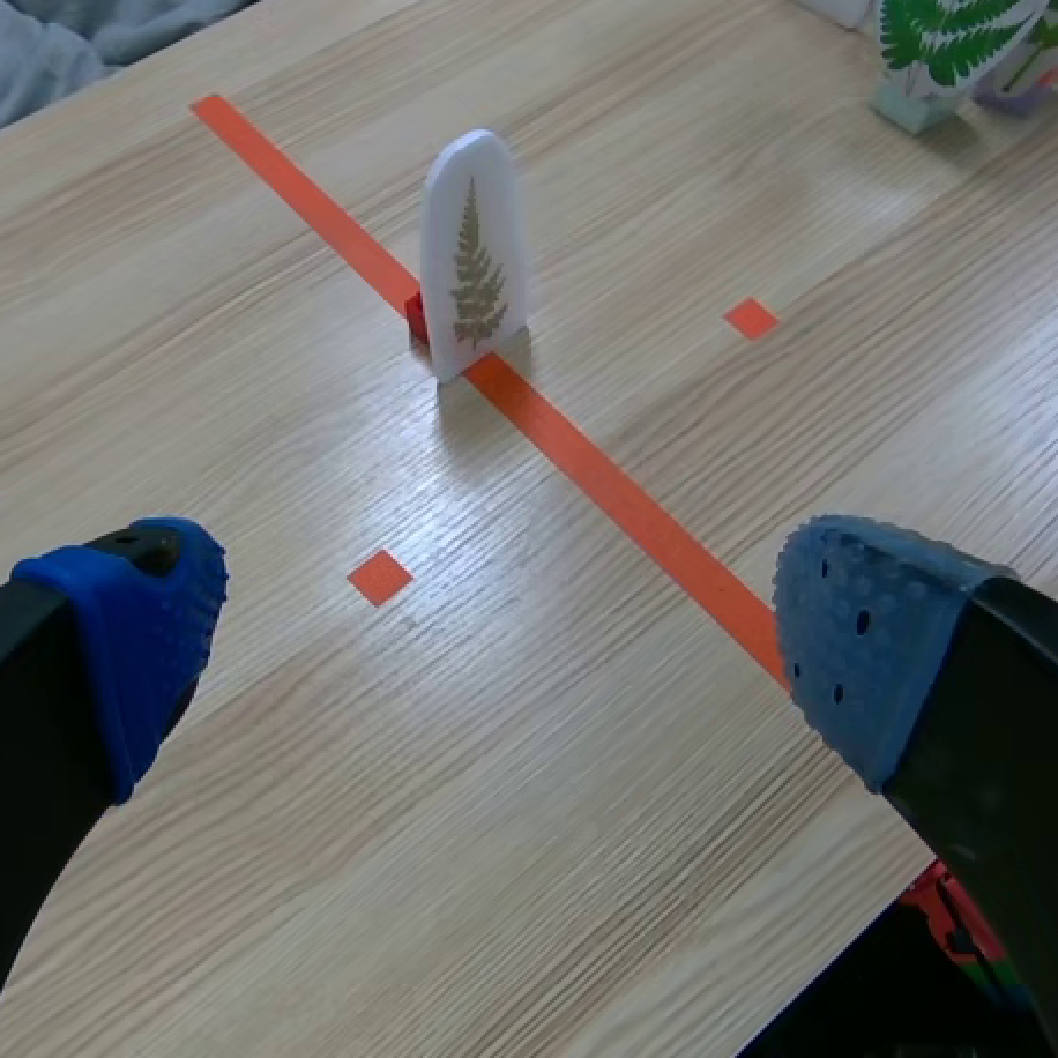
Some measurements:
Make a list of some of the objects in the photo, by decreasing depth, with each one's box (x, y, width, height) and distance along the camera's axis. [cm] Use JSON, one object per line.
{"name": "orange square sticker", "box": [725, 298, 53, 42], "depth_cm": 43.1}
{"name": "white fern card", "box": [420, 129, 107, 254], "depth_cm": 38.0}
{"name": "orange square sticker", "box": [349, 550, 64, 58], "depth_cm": 37.7}
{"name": "orange tape strip", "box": [194, 97, 591, 589], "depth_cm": 36.7}
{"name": "red plastic object", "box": [901, 862, 106, 104], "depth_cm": 30.7}

